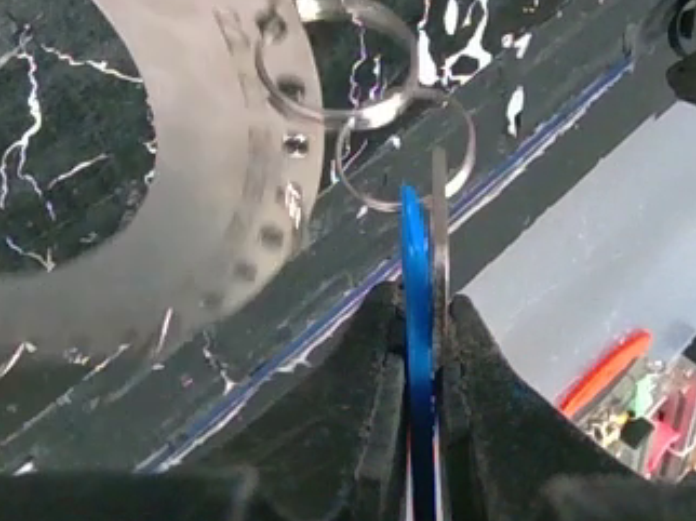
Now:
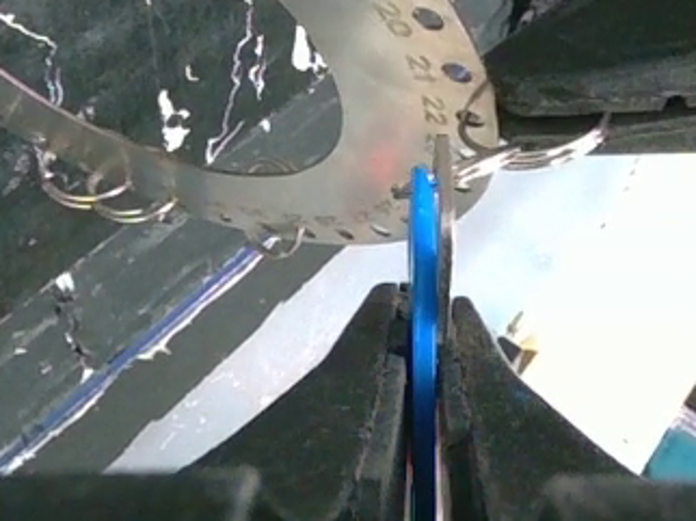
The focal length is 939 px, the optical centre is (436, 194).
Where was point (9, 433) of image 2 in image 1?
[155, 441]
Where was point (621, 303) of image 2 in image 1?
out of view
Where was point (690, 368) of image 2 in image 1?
out of view
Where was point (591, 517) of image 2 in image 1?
on the gripper
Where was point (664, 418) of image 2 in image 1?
out of view
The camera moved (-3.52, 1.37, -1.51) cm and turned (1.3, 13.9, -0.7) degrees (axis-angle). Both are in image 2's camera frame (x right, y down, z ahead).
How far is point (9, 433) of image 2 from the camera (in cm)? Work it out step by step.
Same point in image 1: (155, 441)
Lens distortion: small
With the camera's turn undone = (155, 441) rotated by (-1.3, -13.9, 0.7) degrees = (-125, 488)
Parallax in x = -125 - 9 = -134 px
Pixels from centre = -125 - 436 = -561 px
Depth = (focal length * move right - pixels from centre * move ahead) / parallax = (939 * (-3.52) - (-561) * (-1.51)) / (-134) = (-3305.28 - 847.11) / (-134) = -4152.39 / (-134) = 31.0 cm
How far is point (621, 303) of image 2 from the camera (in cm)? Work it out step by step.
Same point in image 1: out of view, so can't triangulate
Depth by eye ~ 294.3 cm
